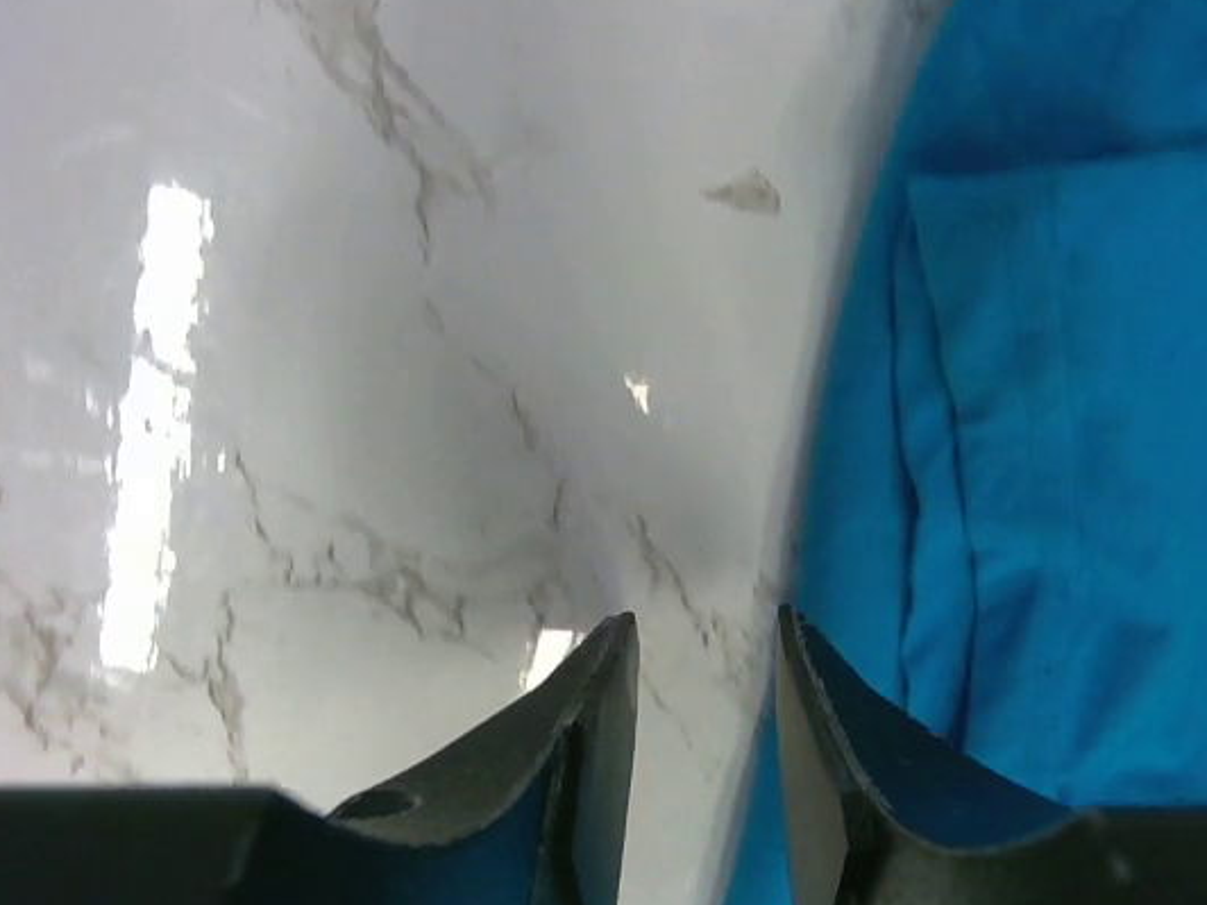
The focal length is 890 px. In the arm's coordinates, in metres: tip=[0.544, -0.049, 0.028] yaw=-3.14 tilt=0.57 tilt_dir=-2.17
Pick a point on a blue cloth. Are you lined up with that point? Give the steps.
Blue cloth: at (1115, 538)
Going straight down, the gripper lands at: (685, 605)
Offset right in the picture ≈ 0.087 m
Offset up in the picture ≈ 0.002 m
Picture right, in the arm's axes = (cos(yaw), sin(yaw)) = (cos(-3.14), sin(-3.14)) = (-1.000, -0.002)
Picture up, in the arm's axes = (-sin(yaw), cos(yaw)) = (0.002, -1.000)
Move = offset right * picture right + offset up * picture up = 0.087 * (-1.000, -0.002) + 0.002 * (0.002, -1.000) = (-0.087, -0.002) m
New position = tip + move = (0.544, -0.049) + (-0.087, -0.002) = (0.457, -0.051) m
Distance to move = sqrt((-0.087)^2 + (-0.002)^2) = 0.087 m
Lined up (within 0.02 m)? 0.087 >= 0.02, so no
